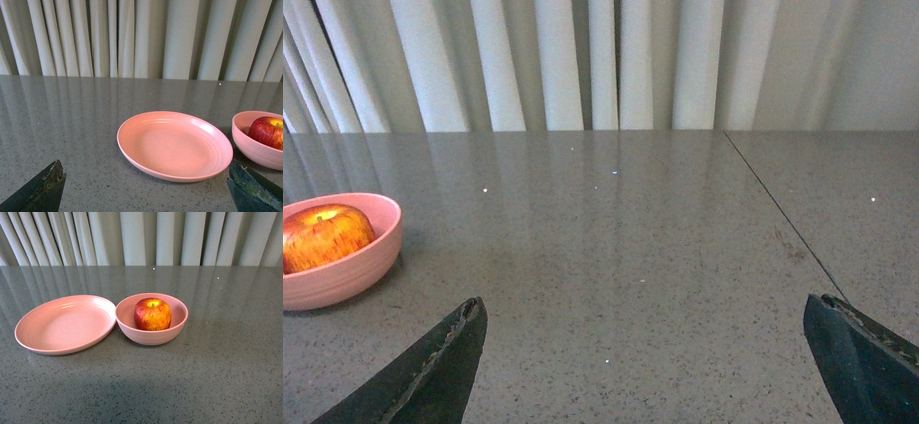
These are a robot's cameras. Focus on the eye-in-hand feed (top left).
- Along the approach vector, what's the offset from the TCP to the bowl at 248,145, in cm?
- approximately 16.3 centimetres
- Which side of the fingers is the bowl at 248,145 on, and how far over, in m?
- right by 0.181 metres
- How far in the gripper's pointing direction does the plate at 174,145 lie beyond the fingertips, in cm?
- approximately 21.6 centimetres
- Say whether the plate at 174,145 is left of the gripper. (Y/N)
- N
